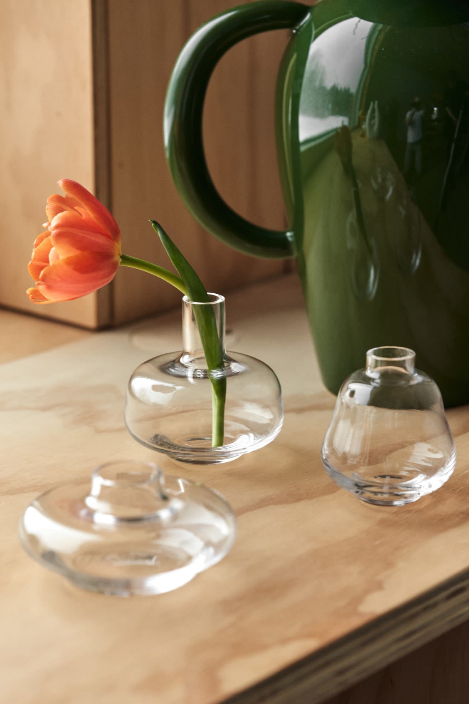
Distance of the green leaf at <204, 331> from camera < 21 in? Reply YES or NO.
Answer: NO.
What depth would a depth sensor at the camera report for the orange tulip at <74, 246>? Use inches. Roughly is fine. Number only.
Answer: 30
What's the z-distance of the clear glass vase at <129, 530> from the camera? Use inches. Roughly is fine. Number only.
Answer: 27
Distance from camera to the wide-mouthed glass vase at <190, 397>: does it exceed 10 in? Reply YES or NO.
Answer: YES.
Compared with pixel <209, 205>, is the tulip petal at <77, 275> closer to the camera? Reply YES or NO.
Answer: YES.
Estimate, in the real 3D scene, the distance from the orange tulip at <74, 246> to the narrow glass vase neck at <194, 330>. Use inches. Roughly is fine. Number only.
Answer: 4
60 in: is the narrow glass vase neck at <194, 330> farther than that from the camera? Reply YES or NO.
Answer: NO.
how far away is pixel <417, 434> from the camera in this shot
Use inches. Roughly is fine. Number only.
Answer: 30
